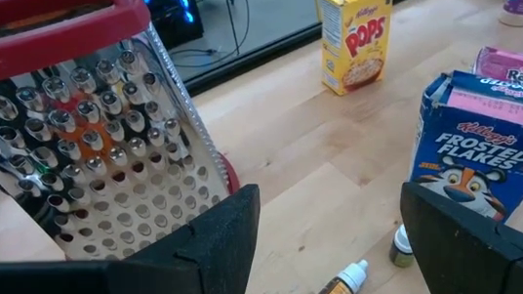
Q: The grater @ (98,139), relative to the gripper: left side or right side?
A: left
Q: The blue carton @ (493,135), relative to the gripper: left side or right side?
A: right
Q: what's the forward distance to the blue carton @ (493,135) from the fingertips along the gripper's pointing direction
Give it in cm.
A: 8.1
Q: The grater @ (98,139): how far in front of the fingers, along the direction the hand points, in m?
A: 0.075
